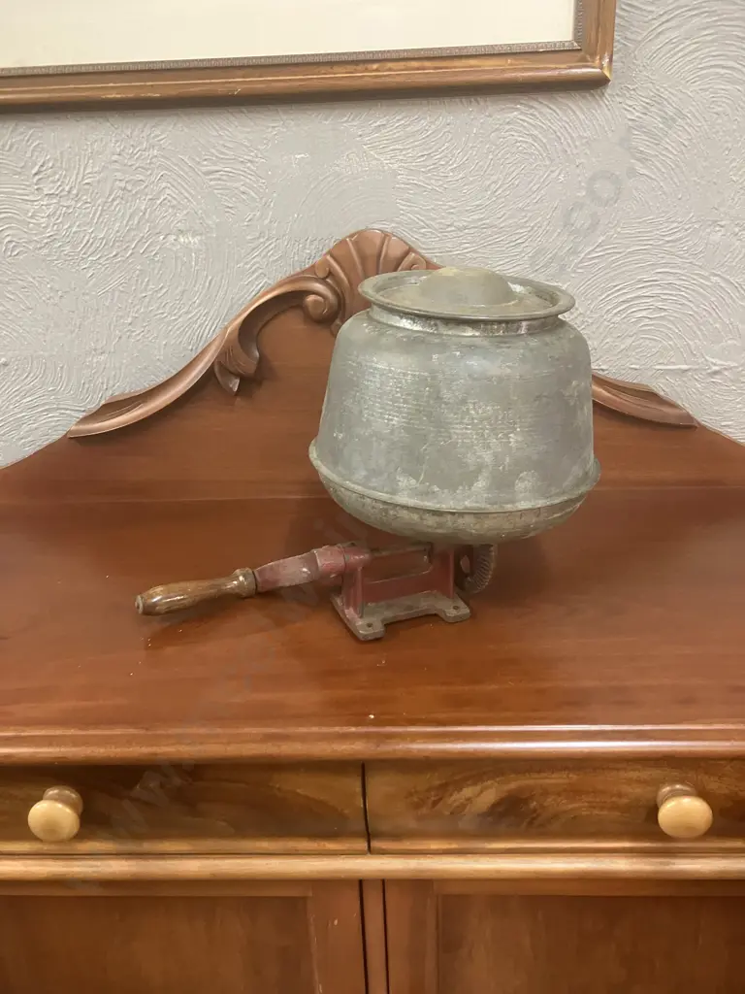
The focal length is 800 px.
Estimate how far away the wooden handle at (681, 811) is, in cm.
71.9
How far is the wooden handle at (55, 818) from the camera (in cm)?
74.6
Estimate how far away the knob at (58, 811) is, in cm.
74.6
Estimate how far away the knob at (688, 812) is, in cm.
71.9
